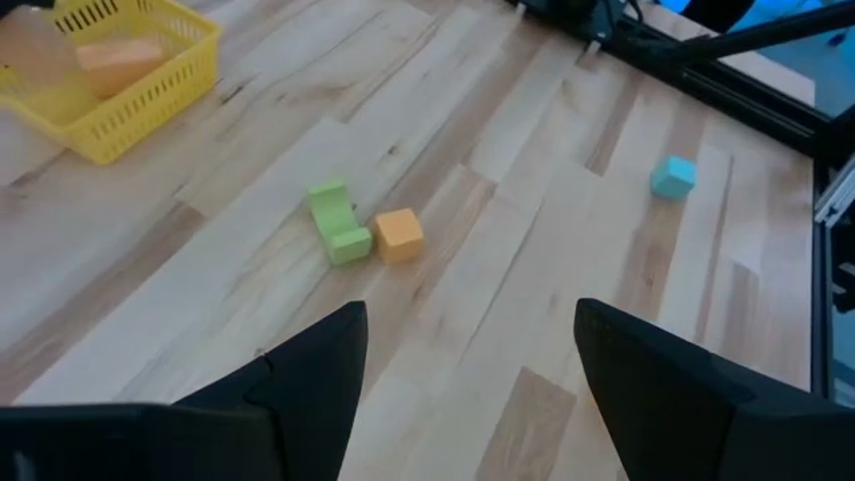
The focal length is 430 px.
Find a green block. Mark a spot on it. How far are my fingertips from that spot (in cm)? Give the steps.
Where the fingertips would meet: at (471, 320), depth ≈ 11.0 cm
Green block: at (345, 235), depth ≈ 31.9 cm
Forward = object depth - fingertip depth = 31.9 - 11.0 = 20.9 cm
Right of the fingertips ≈ -7.4 cm
Down from the fingertips ≈ -2.6 cm
Distance = √(forward² + right² + down²) = √(20.9² + (-7.4)² + (-2.6)²) = 22.3 cm
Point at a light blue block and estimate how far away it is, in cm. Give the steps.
Position in the image: (672, 178)
Edges: (654, 169), (692, 188)
Size in pixels = √((692 - 654)² + (188 - 169)²) = 42 px
Actual size ≈ 4.1 cm
Distance = focal length · actual size / size in pixels = 430 · 4.1 / 42 = 42.0 cm
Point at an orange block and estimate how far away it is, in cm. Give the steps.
Position in the image: (396, 225)
Edges: (394, 212), (404, 260)
Size in pixels = √((404 - 394)² + (260 - 212)²) = 49 px
Actual size ≈ 3.9 cm
Distance = focal length · actual size / size in pixels = 430 · 3.9 / 49 = 34.2 cm
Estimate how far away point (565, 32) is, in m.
0.57
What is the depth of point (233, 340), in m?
0.29
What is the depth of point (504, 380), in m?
0.32
